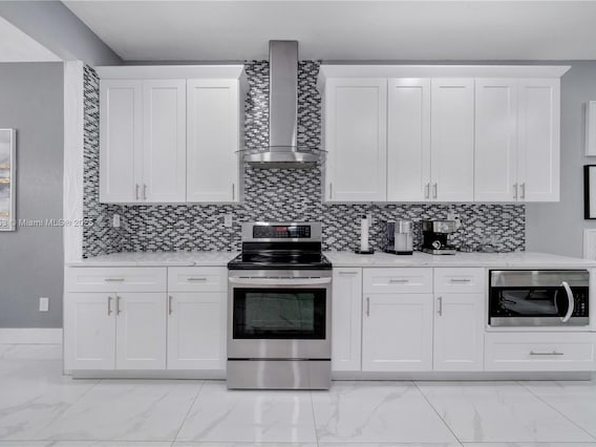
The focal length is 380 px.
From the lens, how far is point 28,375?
289 cm

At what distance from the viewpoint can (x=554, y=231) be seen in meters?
3.62

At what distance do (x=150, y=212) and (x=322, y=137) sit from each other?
1718mm

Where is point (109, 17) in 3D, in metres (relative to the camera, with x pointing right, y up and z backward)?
(-1.40, 1.53, -2.83)

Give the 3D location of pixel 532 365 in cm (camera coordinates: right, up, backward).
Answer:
(171, -104, -281)

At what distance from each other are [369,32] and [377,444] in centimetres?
288

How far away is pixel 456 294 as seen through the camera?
281 cm

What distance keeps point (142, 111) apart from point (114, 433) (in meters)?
2.34

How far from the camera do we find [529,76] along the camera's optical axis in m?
3.16

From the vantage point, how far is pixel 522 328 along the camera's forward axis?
2.81 meters

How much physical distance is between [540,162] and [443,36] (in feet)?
4.28

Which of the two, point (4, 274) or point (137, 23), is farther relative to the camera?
point (4, 274)

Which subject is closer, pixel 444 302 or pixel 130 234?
pixel 444 302

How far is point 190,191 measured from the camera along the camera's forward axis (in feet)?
10.4

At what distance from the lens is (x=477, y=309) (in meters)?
2.81

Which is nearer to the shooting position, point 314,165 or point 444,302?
point 444,302

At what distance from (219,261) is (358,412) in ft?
4.53

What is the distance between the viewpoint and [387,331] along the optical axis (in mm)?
2798

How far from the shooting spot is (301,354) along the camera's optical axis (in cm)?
271

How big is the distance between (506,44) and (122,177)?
3.43 metres

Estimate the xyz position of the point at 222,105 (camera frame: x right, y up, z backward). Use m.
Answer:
(-0.62, 0.97, -3.15)
